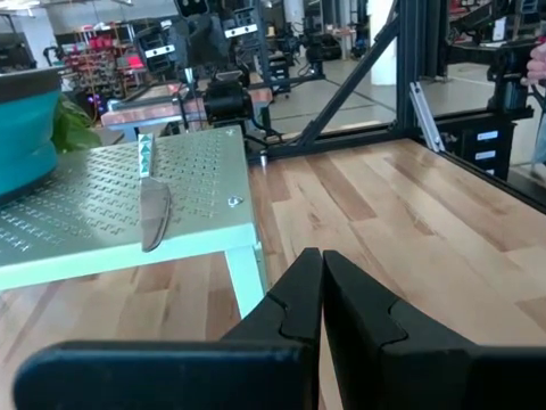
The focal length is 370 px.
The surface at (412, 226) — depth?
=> Maybe 46 centimeters.
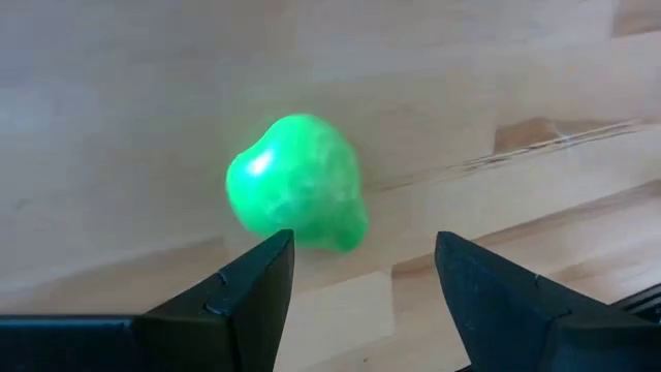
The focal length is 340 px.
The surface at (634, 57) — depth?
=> Maybe 16 centimeters.
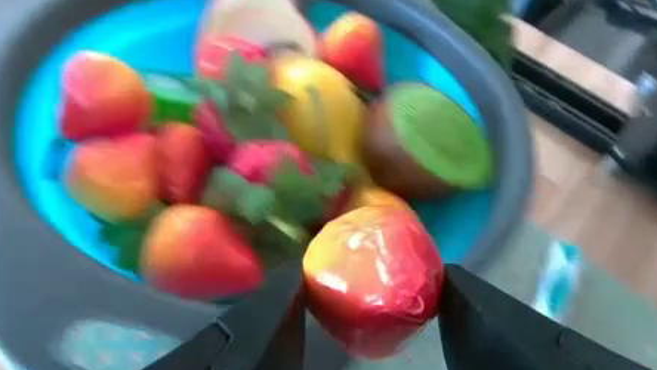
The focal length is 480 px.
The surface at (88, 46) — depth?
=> Maybe 20 centimeters.
